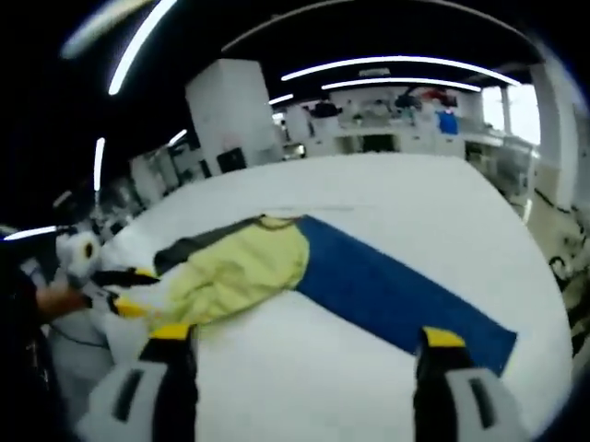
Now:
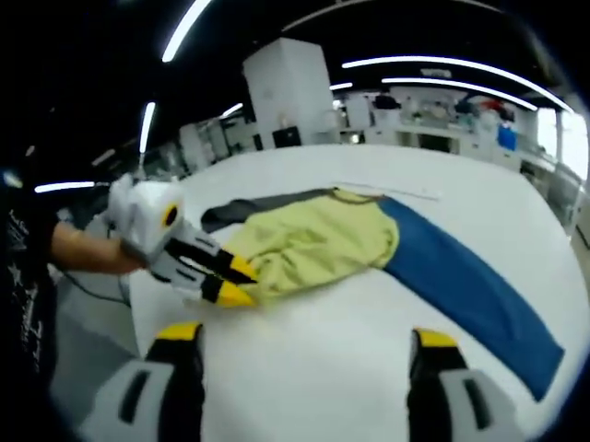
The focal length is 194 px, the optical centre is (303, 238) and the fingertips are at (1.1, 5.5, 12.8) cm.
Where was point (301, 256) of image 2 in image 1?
[225, 287]
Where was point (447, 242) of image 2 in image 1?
[360, 253]
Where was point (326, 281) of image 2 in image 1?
[245, 306]
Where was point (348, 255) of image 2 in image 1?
[261, 281]
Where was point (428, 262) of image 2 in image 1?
[338, 277]
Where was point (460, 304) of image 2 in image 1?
[369, 312]
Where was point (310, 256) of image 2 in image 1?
[231, 286]
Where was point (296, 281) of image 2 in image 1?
[221, 309]
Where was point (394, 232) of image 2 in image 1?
[305, 253]
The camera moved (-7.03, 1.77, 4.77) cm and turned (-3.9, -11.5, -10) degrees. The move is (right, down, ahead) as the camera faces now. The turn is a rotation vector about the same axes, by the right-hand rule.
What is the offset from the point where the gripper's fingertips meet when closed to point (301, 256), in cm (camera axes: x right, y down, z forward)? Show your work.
Match in image 1: (225, 287)
Lens distortion: too large to triangulate
Estimated depth ≈ 24.3 cm
Right of the camera = (x - centre x) * depth / focal length = (301 - 303) * 24.3 / 194 = -0.3 cm
Down from the camera = (y - centre y) * depth / focal length = (256 - 238) * 24.3 / 194 = 2.3 cm
From the fingertips = (right, down, depth) - fingertips = (-0.3, 2.3, 24.3) - (1.1, 5.5, 12.8) = (-1.4, -3.2, 11.5) cm
Between the fingers? no
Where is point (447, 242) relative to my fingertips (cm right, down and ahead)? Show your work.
Match in image 1: (360, 253)
Lens distortion: too large to triangulate
Estimated depth ≈ 23.7 cm
Right of the camera ≈ 22.1 cm
Down from the camera ≈ 0.6 cm
From the fingertips = (right, down, depth) - fingertips = (22.1, 0.6, 23.7) - (1.1, 5.5, 12.8) = (21.0, -4.9, 10.9) cm
Between the fingers? no
